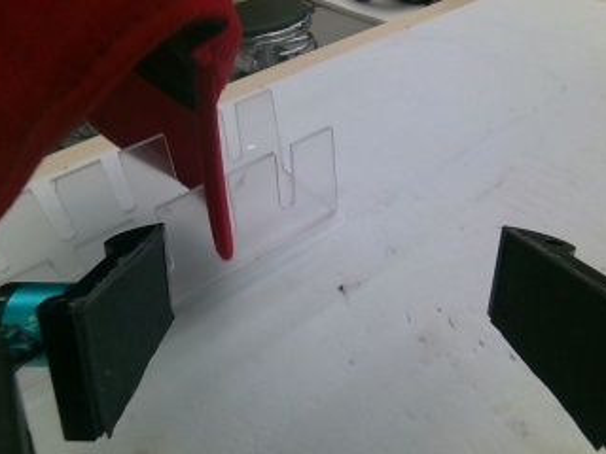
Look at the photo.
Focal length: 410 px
Operator: The slotted stand at pixel (267, 190) or pixel (605, 178): which one is nearer the camera?
Robot: The slotted stand at pixel (267, 190)
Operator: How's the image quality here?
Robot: The image is a bit soft and grainy, but the main items are still easy to make out.
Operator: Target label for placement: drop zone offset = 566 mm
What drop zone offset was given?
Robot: The drop zone offset given is 566 mm.
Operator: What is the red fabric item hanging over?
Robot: The clear slotted plastic stand
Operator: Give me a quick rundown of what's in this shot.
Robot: Two black gripper jaws are open over a white, slightly marked work surface. A red fabric item hangs over a clear slotted plastic piece on the left. A round stool with shiny metal parts is visible past the table edge at the top.
Operator: Compared to pixel (57, 328), how much farther from the lens is pixel (502, 197)?
Robot: Roughly 229 mm
Operator: Let me know the depth of pixel (510, 299).
Robot: Roughly 95 mm
